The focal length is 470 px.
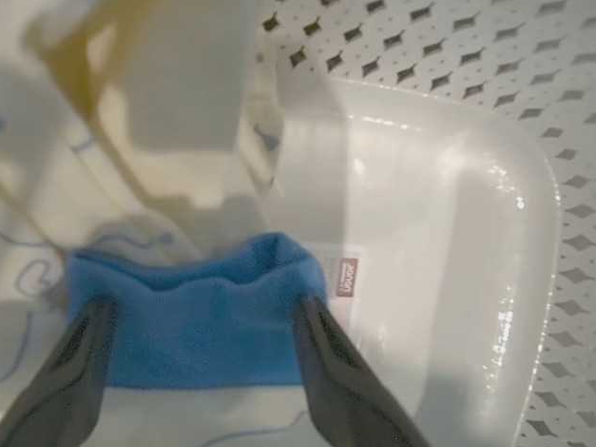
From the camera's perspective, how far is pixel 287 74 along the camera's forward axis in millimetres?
169

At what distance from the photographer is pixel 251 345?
0.118 metres

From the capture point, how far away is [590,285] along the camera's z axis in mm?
167

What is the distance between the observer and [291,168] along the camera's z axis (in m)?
0.183

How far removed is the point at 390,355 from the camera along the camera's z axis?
8.10 inches

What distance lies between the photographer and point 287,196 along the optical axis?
0.184 meters

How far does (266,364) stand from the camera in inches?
4.77

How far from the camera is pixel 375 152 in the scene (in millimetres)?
192
